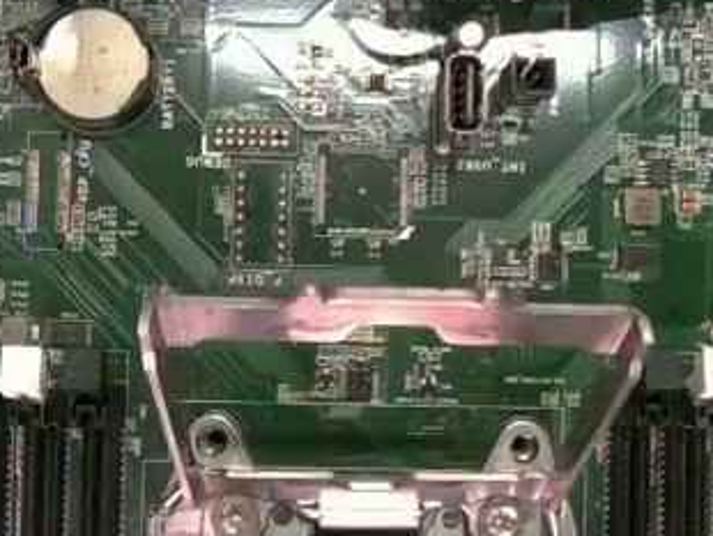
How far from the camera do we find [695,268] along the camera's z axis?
0.169 metres

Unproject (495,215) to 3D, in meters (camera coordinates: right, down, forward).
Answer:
(0.025, -0.010, 0.169)

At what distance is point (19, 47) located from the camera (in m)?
0.166

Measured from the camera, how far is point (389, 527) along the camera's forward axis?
0.158 meters

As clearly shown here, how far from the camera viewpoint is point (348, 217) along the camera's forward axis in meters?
0.167

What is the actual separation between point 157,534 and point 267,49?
90 mm

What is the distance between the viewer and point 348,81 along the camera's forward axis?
16.9 centimetres

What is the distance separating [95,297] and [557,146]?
89 mm

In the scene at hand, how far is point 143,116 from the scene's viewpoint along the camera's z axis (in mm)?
167

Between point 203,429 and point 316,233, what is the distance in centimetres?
4.1

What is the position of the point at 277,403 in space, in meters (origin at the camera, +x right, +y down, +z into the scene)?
(-0.014, 0.024, 0.164)

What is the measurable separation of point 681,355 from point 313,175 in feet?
0.235

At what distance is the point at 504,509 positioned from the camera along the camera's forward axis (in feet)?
0.524

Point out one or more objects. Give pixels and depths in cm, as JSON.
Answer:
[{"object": "load plate", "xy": [387, 318], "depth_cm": 16.6}]

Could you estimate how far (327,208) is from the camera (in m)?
0.167
